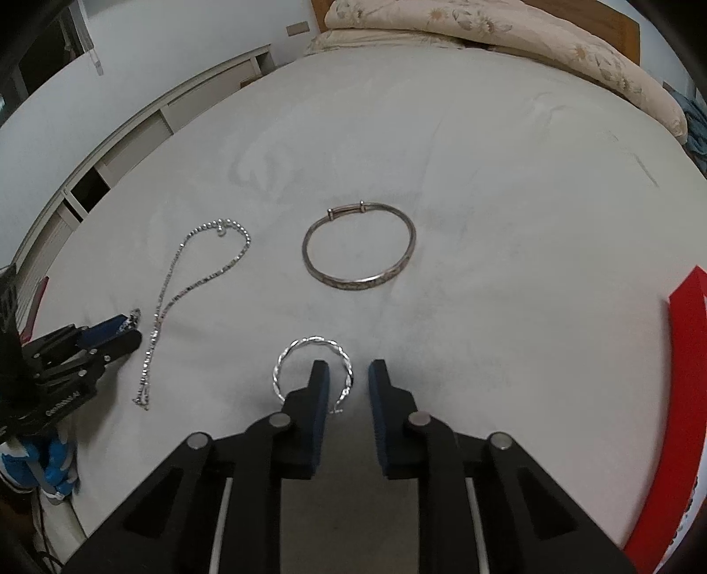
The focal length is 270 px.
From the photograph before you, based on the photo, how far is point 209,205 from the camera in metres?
0.230

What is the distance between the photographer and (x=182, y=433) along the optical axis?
0.382ft

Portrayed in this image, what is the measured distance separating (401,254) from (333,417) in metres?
0.094

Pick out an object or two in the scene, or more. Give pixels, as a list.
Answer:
- twisted silver ring bangle (309,341)
- plain bangle (354,283)
- red box (689,353)

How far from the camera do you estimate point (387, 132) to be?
237 mm

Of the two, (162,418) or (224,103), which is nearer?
(162,418)

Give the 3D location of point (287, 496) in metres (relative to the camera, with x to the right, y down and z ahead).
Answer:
(-0.027, 0.088, 0.093)

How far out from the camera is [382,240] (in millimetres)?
158

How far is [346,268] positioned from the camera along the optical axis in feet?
0.498

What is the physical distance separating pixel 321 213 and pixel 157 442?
0.611ft

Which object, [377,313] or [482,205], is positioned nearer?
[377,313]

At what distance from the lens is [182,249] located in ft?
0.660

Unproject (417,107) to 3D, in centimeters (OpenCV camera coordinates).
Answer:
(8.6, -23.8, 27.1)

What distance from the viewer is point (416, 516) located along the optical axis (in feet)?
0.263

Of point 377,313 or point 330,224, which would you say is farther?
point 330,224

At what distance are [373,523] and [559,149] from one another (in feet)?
1.124

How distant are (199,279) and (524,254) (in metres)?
0.216

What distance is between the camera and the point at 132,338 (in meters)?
0.155
